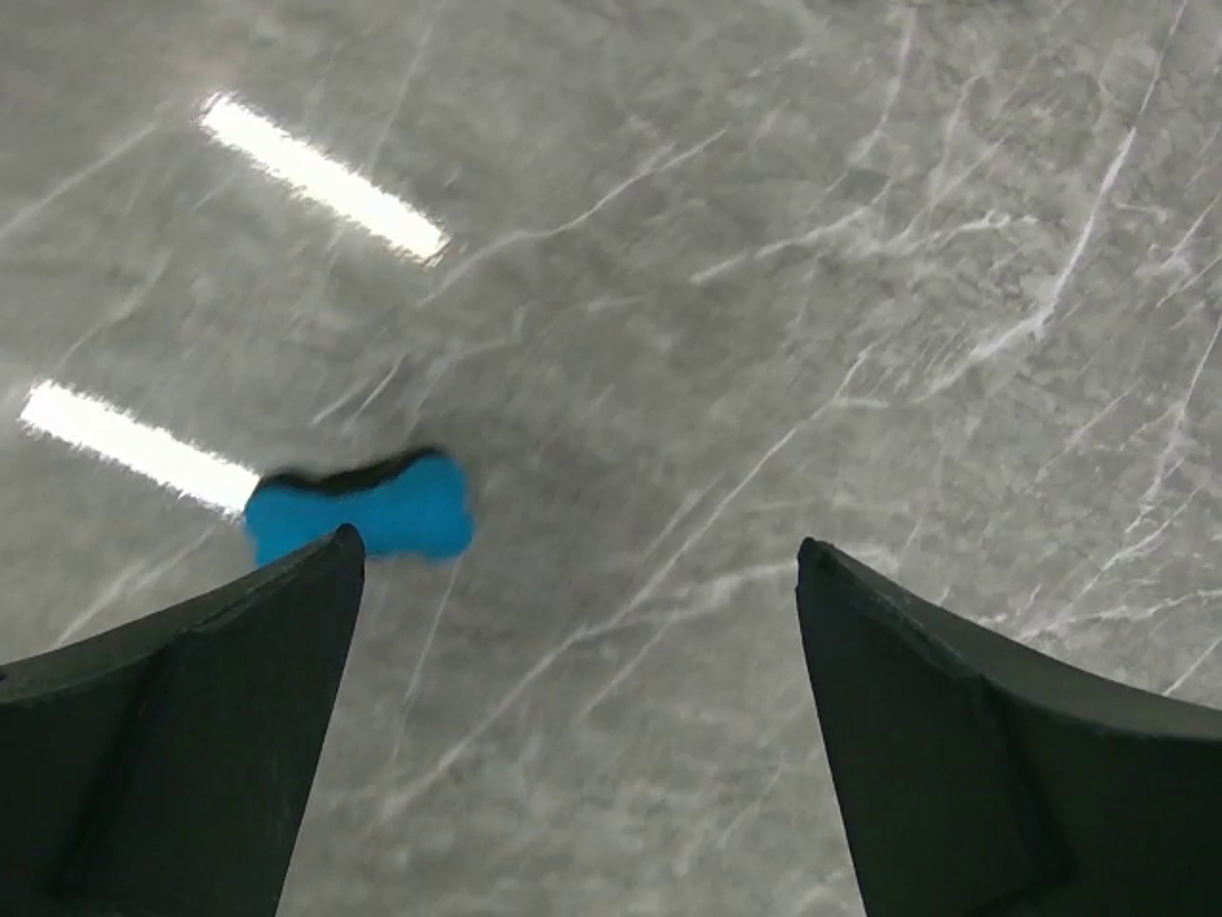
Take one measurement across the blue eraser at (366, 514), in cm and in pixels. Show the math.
Real size ≈ 7.2 cm
Opposite edges: (249, 533), (468, 498)
Size in the image = √((468 - 249)² + (533 - 498)²) = 222 px
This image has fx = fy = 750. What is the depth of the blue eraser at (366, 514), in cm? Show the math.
Distance from the camera = focal length · real size / size in the image = 750 · 7.2 / 222 = 24.3 cm
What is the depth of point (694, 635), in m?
0.325
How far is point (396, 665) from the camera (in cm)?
28.8
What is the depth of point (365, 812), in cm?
29.7
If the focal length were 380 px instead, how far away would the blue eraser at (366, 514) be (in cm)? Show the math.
Distance from the camera = focal length · real size / size in the image = 380 · 7.2 / 222 = 12.3 cm
